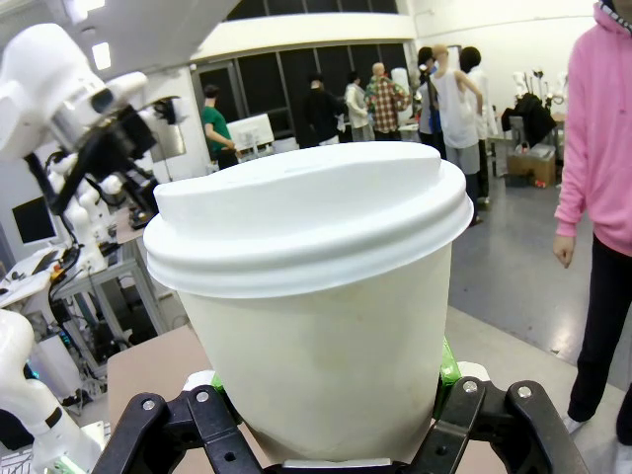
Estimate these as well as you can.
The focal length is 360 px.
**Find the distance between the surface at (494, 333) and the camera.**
183.3 cm.

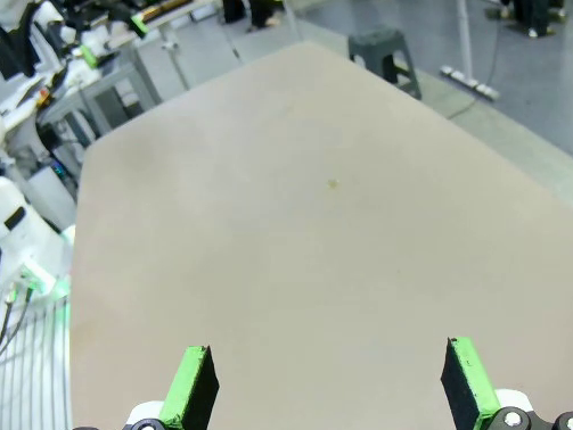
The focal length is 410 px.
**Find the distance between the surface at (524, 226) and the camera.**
39.1 cm.

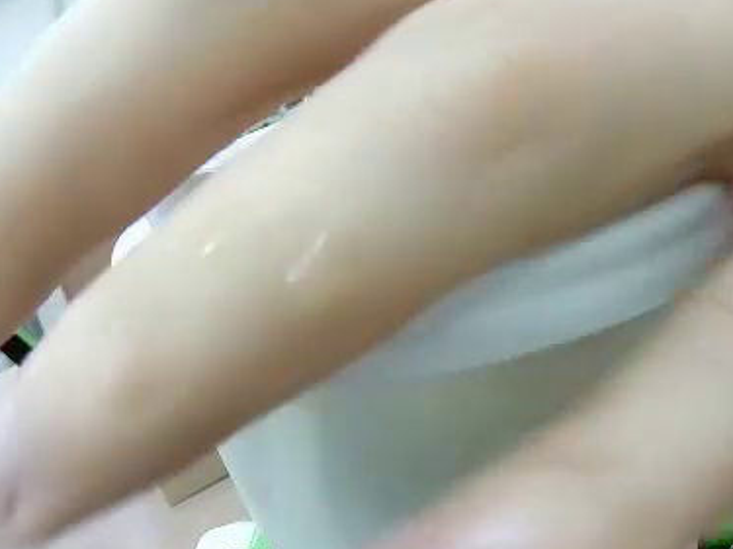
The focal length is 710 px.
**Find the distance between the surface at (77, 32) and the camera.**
6.6 cm.

